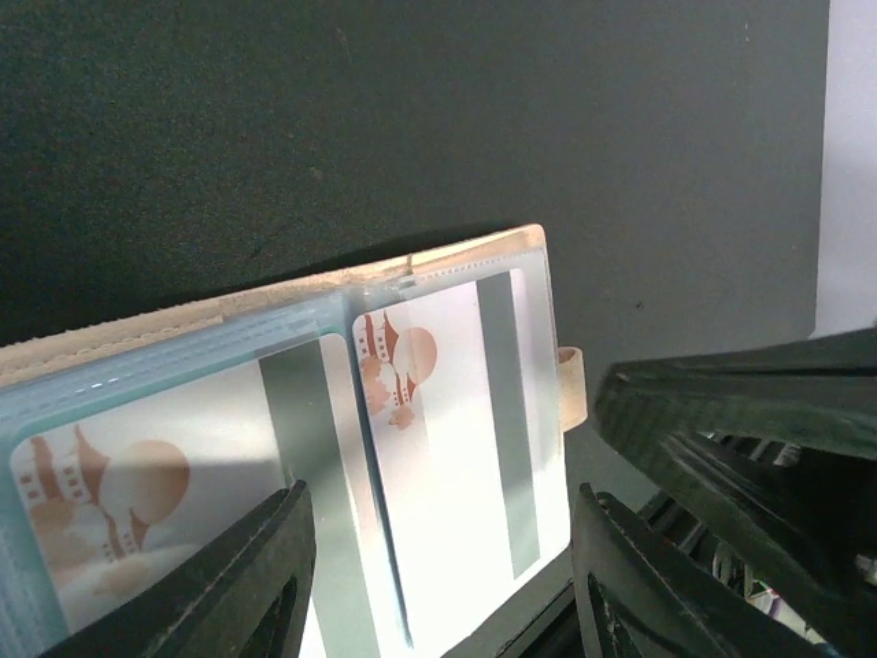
[request] What's the distance between the gripper's fingertips and the card at pixel <440, 355> in mm?
[reply] 40
